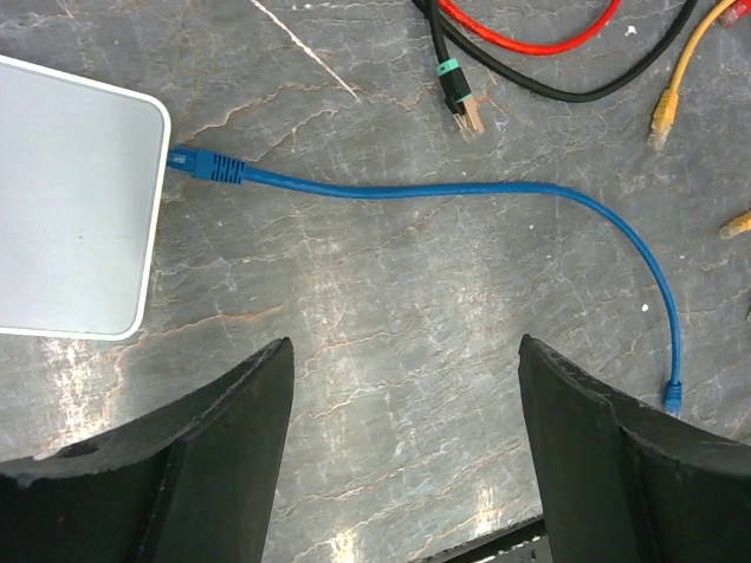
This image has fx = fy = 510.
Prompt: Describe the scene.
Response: A blue network cable stretches across a grey, veined surface, with one plug at the edge of a pale, white-rimmed flat object on the left. Red, black and yellow cables lie toward the top and right. Two dark gripper fingers reach in from the bottom.

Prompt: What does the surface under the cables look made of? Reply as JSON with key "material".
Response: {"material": "stone"}

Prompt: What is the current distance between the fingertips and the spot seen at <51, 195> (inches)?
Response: 6.2 in

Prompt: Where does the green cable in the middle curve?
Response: It's blue, and curves down at right.

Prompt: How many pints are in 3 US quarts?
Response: There are 6 US pints in 3 US quarts.

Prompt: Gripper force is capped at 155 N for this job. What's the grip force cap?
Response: 155 N

